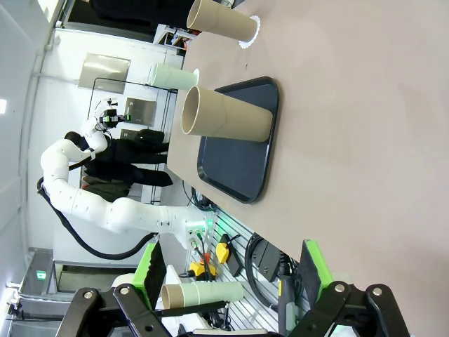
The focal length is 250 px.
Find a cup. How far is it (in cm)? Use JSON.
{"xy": [212, 114], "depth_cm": 40.3}
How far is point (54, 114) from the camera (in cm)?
338.0
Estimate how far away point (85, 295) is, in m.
0.088
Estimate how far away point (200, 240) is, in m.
0.957
